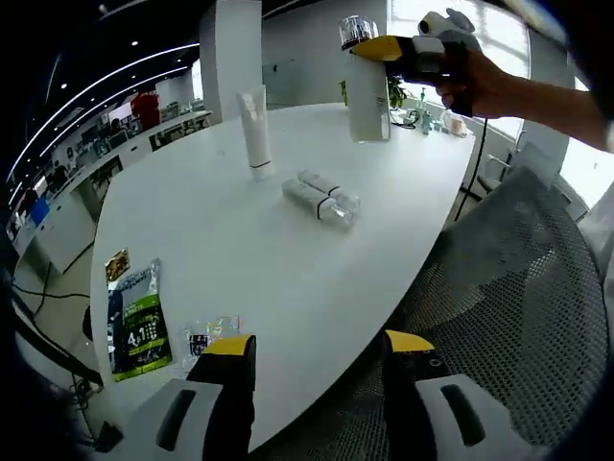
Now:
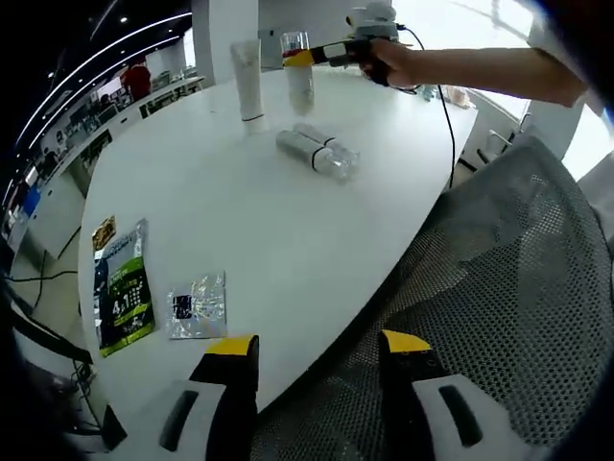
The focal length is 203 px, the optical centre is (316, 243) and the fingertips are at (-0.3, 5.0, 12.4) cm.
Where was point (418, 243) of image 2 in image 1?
[420, 282]
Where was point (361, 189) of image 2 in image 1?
[363, 236]
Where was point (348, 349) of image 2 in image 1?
[358, 379]
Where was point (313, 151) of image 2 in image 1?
[318, 201]
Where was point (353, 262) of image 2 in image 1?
[357, 305]
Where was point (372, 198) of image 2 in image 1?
[374, 244]
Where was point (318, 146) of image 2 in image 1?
[323, 196]
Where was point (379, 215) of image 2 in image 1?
[380, 260]
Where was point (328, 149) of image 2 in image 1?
[332, 199]
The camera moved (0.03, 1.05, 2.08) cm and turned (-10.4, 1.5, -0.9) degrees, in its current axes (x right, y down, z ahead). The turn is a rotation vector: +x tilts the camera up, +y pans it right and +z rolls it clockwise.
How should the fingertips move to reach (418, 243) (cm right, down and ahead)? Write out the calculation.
In image 1: (420, 282)
Lens distortion: too large to triangulate
Depth by eye ≈ 20.8 cm
Right of the camera ≈ 11.5 cm
Down from the camera ≈ 0.0 cm
From the fingertips = (right, down, depth) - fingertips = (11.5, 0.0, 20.8) - (-0.3, 5.0, 12.4) = (11.8, -5.0, 8.4) cm
Is that point where the fingertips would close? no
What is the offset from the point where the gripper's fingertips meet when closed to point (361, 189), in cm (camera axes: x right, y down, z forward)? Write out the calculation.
In image 1: (363, 236)
Lens distortion: too large to triangulate
Depth by eye ≈ 24.2 cm
Right of the camera ≈ 5.5 cm
Down from the camera ≈ -6.6 cm
From the fingertips = (right, down, depth) - fingertips = (5.5, -6.6, 24.2) - (-0.3, 5.0, 12.4) = (5.8, -11.6, 11.8) cm
Is that point where the fingertips would close? no
